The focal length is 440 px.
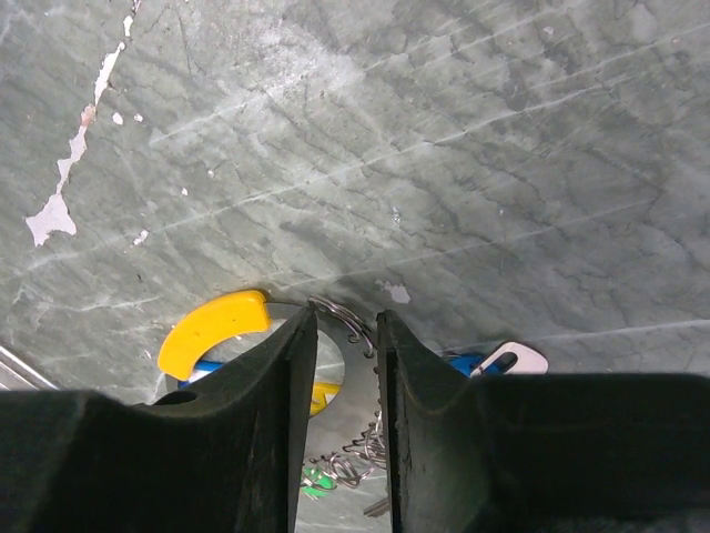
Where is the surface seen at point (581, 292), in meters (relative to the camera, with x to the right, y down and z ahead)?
(0.066, 0.009, 0.131)

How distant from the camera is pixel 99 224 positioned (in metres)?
0.176

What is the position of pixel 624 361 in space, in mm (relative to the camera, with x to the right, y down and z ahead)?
(84, 32, 140)

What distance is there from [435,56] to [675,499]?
0.101m

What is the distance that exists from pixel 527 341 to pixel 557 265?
0.031 metres

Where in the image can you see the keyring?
(357, 331)

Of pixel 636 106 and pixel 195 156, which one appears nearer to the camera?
pixel 636 106

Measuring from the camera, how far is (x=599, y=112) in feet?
0.340

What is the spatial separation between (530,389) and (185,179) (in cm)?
14.1

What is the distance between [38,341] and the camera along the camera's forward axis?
244mm

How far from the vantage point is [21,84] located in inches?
5.83

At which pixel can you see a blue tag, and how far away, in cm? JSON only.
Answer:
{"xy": [472, 360], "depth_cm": 15.6}

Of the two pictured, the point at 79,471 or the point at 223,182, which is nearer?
the point at 79,471

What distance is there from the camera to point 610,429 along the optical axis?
0.036 m

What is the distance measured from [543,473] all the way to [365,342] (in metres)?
0.131

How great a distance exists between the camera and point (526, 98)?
10.6 centimetres

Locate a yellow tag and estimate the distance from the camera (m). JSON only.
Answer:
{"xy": [212, 329], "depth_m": 0.180}

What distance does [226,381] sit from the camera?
0.084 meters

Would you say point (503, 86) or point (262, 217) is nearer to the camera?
point (503, 86)

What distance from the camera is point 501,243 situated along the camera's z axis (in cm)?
13.0
